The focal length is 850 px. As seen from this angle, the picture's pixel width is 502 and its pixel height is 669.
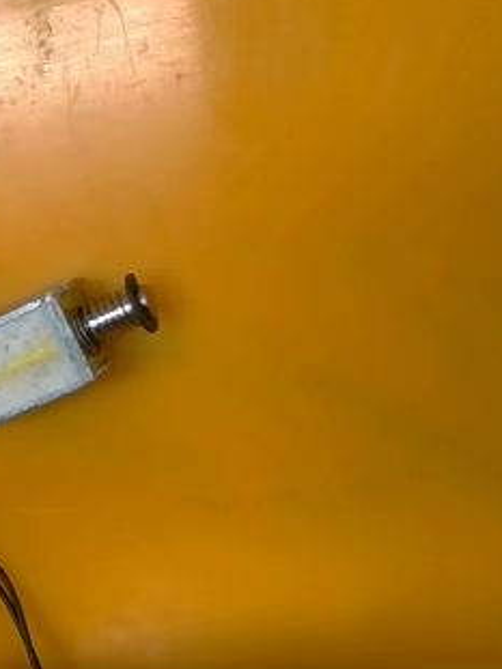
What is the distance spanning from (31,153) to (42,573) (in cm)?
5.4

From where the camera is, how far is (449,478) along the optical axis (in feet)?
0.34

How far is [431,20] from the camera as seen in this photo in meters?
0.09

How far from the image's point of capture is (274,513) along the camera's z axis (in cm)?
10.5

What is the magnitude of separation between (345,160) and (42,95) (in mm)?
35

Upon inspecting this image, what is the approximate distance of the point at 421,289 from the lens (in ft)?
0.32

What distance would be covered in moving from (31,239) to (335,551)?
53 millimetres

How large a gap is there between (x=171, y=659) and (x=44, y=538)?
0.02 metres

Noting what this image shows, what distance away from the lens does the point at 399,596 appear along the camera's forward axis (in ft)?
0.35

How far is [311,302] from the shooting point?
3.91 inches

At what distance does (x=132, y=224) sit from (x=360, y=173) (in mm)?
26

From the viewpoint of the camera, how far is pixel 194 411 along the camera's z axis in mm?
103

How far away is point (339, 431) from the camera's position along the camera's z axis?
0.10 meters

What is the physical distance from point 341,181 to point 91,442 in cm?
4.3

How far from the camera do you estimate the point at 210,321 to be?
0.10 metres

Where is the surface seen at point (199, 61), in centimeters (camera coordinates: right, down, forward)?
(-0.6, -3.0, 9.4)

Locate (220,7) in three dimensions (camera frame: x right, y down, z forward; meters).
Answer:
(-0.003, -0.035, 0.093)

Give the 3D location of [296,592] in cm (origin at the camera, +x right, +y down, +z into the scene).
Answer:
(0.6, 3.3, 10.7)
